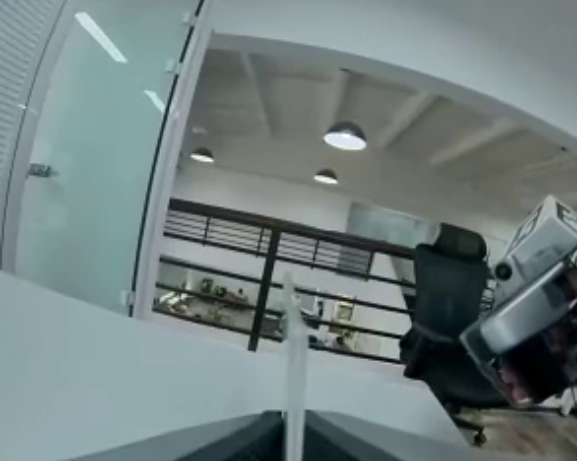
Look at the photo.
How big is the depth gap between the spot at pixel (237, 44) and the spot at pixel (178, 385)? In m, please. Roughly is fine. The spot at pixel (237, 44) is 1.6 m farther back.
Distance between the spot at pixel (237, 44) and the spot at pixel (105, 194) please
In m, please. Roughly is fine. roughly 1.3 m
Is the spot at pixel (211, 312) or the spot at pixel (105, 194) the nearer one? Should be the spot at pixel (105, 194).
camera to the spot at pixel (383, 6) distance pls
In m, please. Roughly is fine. I'd estimate 1.8 m.
